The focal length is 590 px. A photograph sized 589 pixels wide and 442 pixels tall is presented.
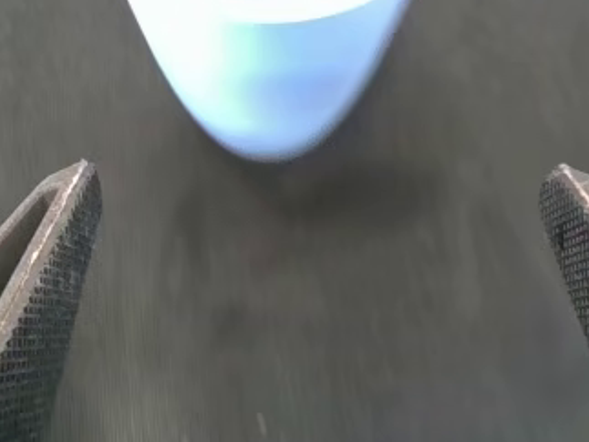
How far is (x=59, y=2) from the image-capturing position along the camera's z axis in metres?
0.232

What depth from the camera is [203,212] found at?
20.7cm

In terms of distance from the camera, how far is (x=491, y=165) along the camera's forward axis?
215mm

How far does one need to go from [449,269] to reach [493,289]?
0.051 ft

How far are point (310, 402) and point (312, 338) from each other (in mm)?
20

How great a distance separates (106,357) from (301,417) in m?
0.066

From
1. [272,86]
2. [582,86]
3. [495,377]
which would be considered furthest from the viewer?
[582,86]

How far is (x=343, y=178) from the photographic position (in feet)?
0.696

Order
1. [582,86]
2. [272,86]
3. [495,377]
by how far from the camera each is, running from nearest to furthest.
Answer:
[272,86]
[495,377]
[582,86]

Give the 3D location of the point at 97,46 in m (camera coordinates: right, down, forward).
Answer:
(-0.077, -0.068, 0.227)

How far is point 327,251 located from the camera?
0.669ft

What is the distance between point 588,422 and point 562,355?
0.070 feet

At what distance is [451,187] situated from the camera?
0.212 m

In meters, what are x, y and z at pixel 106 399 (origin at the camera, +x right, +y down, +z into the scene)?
(-0.060, 0.057, 0.187)

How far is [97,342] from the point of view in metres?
0.192

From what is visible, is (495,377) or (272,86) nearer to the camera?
(272,86)

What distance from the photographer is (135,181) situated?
0.689ft

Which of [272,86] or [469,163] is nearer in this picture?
[272,86]

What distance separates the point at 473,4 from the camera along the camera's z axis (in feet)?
0.772

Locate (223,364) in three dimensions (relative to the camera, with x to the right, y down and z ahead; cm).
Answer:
(-2.3, 4.6, 19.1)

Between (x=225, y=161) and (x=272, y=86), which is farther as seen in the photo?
(x=225, y=161)

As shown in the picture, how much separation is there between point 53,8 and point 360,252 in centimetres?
15.6

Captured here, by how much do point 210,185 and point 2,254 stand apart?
11.9cm
